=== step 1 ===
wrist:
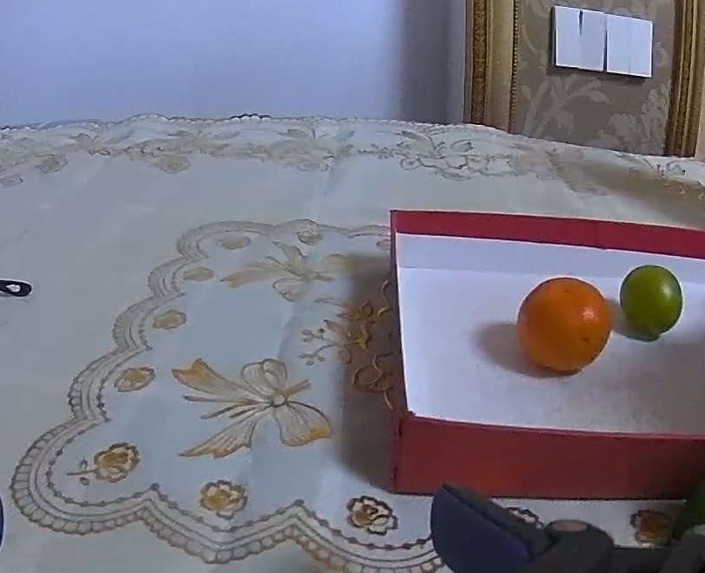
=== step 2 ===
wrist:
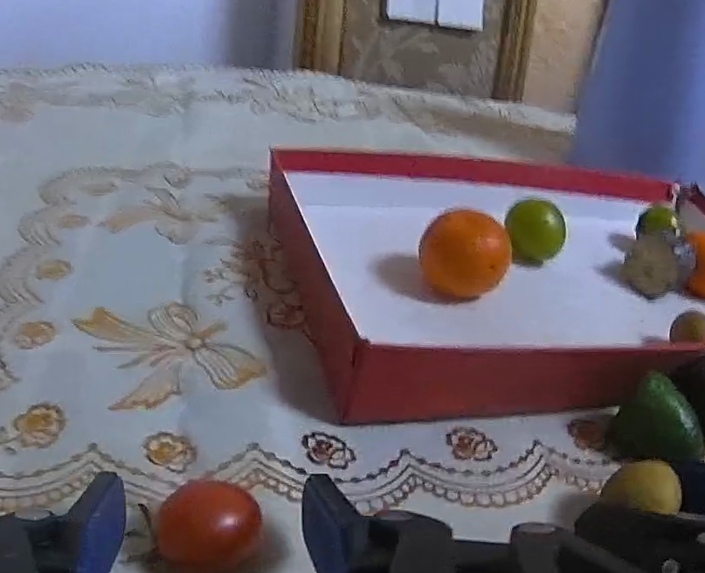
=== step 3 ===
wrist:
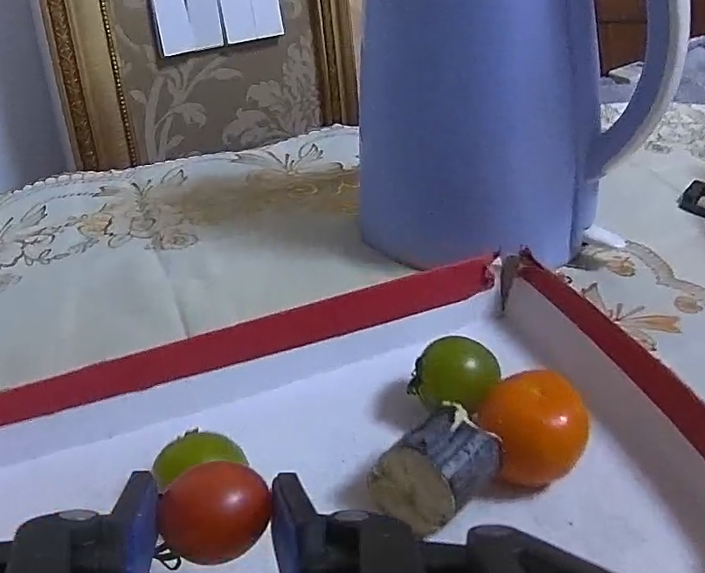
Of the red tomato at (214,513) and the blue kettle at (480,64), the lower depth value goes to the red tomato.
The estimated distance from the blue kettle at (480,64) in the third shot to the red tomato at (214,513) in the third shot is 264 mm.
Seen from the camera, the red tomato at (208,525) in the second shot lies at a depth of 147 mm.
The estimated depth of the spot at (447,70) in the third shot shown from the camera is 321 mm.
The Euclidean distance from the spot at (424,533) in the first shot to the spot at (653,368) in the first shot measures 158 mm.
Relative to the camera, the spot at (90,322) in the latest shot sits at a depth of 338 mm.
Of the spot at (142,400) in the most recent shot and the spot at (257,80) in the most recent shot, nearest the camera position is the spot at (142,400) in the most recent shot.
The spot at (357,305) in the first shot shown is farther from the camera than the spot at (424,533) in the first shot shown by 129 mm.
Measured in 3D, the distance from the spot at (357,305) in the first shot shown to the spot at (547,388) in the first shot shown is 108 mm.
